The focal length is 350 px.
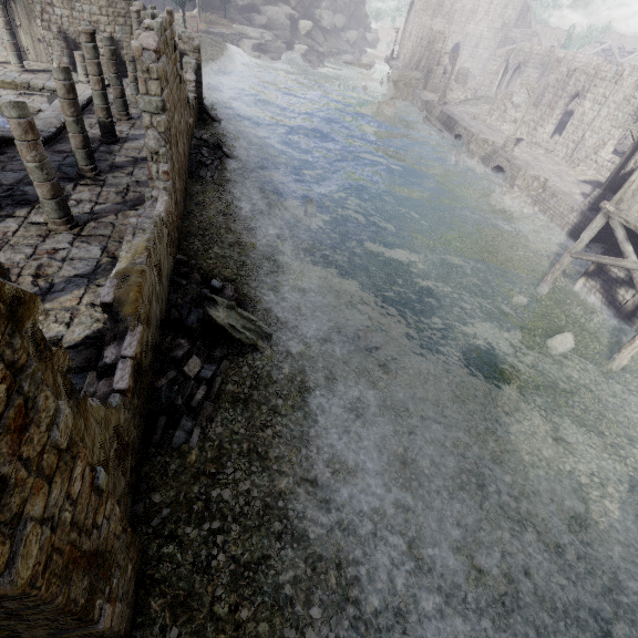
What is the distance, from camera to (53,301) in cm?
817

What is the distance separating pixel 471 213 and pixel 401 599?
74.4ft

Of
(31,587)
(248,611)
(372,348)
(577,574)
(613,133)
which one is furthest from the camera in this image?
(613,133)

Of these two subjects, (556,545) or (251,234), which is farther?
(251,234)

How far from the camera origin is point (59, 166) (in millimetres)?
12709

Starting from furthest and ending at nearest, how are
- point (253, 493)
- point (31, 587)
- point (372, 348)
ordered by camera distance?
point (372, 348), point (253, 493), point (31, 587)

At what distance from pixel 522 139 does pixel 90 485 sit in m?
41.4

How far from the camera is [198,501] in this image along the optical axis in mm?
7560

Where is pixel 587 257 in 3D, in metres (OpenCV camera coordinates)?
(11.69, -2.70, 15.81)

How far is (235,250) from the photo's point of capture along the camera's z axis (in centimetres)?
1532

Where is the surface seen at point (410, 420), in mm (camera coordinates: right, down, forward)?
(2821, 3139, 11177)

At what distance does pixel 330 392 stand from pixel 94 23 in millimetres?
27277

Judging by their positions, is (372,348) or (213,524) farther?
(372,348)

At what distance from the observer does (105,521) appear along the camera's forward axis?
14.6ft

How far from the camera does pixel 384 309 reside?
15211 millimetres

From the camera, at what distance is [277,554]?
7392mm

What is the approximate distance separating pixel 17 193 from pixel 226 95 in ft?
96.1

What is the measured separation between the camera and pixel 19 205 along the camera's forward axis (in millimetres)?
10665

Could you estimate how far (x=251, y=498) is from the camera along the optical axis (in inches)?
315

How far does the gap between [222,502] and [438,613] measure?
16.8ft

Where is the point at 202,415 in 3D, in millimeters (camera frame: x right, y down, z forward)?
(-2969, 2445, 8926)

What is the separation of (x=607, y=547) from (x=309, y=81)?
55905 millimetres

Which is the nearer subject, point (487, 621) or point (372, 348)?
point (487, 621)
